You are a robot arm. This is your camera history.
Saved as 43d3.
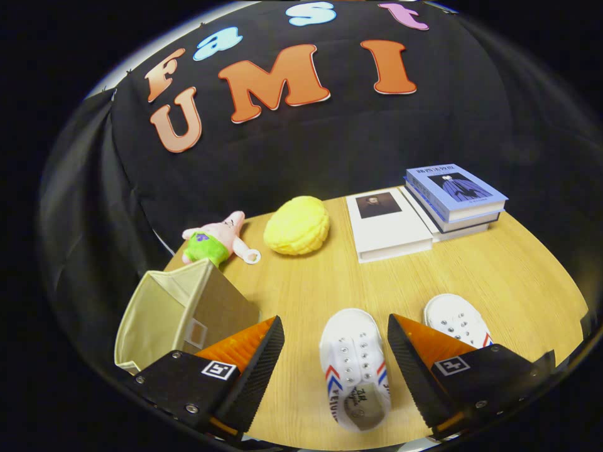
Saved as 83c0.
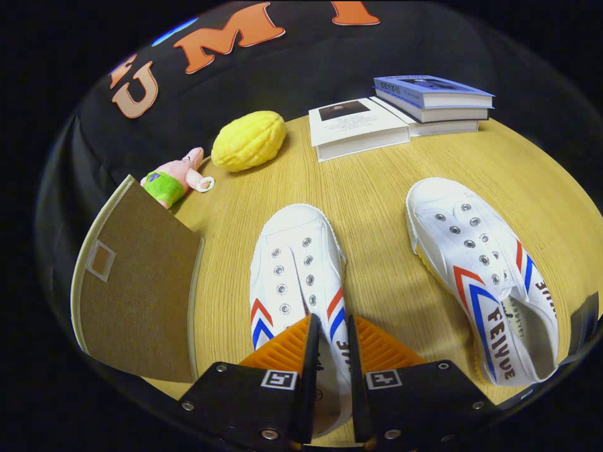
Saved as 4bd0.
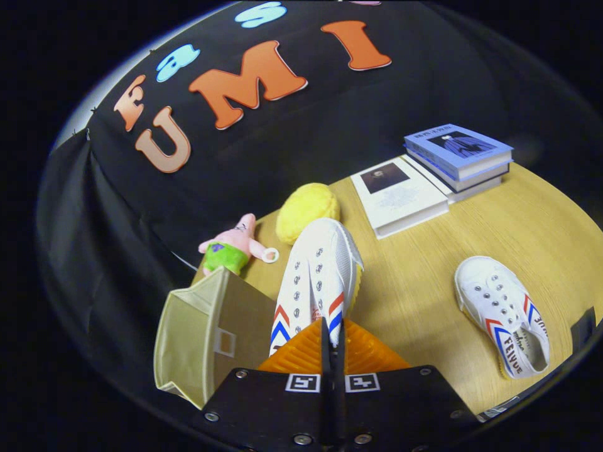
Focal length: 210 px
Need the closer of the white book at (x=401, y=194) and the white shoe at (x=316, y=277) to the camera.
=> white shoe
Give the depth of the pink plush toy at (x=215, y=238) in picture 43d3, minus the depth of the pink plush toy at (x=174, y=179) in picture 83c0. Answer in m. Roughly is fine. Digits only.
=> 0.10
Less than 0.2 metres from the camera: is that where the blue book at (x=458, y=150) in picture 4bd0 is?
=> No.
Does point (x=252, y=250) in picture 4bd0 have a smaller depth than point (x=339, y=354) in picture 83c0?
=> No.
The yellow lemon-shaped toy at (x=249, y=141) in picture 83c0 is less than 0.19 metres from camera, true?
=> No.
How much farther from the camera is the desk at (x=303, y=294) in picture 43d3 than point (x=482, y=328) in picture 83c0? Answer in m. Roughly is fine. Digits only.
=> 0.32
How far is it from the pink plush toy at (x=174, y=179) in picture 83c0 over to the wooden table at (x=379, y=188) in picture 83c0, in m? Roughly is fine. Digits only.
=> 0.48
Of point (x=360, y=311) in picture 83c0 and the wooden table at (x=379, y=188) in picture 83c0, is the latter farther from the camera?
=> Yes.
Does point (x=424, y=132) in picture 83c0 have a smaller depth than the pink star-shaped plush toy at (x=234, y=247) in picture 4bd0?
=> Yes.
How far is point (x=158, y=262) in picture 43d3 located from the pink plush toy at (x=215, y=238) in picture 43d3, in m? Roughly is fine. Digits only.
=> 0.74
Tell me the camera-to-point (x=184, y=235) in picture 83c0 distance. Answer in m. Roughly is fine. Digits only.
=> 0.28
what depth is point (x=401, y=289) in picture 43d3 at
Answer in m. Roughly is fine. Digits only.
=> 0.32
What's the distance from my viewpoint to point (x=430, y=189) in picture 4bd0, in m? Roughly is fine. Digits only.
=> 0.37
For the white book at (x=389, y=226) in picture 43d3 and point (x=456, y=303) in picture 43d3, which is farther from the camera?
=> white book at (x=389, y=226) in picture 43d3
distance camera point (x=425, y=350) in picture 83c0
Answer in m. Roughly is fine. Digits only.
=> 0.11
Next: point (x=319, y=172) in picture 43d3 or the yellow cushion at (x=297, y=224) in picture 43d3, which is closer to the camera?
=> yellow cushion at (x=297, y=224) in picture 43d3
